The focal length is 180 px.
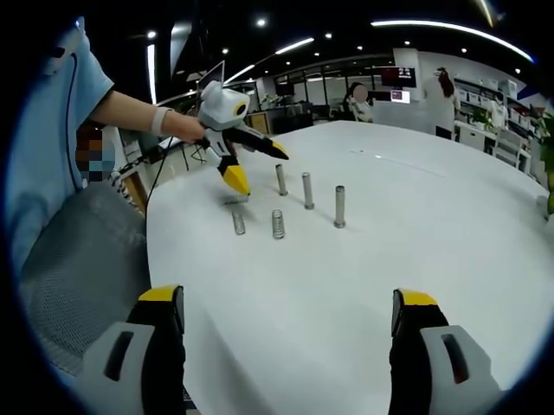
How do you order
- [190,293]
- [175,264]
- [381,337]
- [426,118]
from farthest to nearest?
[426,118] > [175,264] > [190,293] > [381,337]

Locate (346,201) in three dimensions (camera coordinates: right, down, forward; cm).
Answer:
(10.4, -1.7, 29.2)

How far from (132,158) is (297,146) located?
231.23 inches

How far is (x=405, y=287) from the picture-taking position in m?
0.146

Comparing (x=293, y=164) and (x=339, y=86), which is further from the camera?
(x=339, y=86)

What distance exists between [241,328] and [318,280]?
0.093 meters

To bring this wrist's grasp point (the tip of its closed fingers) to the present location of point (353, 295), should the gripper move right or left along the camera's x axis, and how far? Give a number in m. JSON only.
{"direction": "right", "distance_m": 0.063}

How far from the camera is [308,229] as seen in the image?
9.85 inches

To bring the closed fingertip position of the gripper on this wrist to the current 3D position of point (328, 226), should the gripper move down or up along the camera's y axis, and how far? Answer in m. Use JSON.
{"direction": "up", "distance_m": 0.040}

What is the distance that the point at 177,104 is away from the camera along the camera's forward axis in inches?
168.37

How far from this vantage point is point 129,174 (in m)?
1.470

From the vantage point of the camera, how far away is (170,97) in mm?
4087

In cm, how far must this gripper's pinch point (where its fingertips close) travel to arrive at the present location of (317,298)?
5.2

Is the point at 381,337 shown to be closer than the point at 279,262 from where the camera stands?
Yes

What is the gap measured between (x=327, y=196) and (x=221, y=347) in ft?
0.903

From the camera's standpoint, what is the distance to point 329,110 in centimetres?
442.8

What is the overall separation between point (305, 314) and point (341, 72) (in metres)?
5.917

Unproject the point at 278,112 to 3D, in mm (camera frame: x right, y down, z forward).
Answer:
(-162, -2669, 4464)

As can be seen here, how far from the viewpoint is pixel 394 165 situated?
387 millimetres

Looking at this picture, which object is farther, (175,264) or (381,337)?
(175,264)

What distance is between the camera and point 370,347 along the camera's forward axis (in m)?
0.109

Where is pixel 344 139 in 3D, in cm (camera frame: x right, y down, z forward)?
(22.6, -27.1, 63.1)

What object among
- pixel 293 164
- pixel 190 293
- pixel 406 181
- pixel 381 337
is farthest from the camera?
pixel 293 164

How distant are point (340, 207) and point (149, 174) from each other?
8.154 feet

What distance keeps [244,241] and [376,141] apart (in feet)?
1.970

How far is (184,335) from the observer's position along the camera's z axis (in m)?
0.136

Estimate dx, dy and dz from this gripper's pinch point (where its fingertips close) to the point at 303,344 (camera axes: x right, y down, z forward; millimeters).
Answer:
(12, 52, 0)
